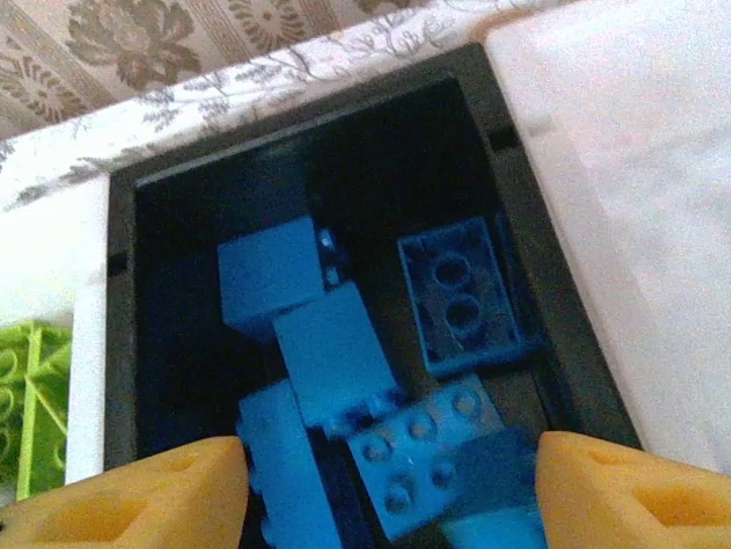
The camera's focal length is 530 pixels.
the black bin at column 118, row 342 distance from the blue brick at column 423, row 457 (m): 0.094
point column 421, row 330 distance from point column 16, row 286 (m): 0.149
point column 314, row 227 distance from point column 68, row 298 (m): 0.106
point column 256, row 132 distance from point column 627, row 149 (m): 0.134
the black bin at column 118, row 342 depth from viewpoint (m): 0.143
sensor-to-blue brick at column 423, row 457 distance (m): 0.162
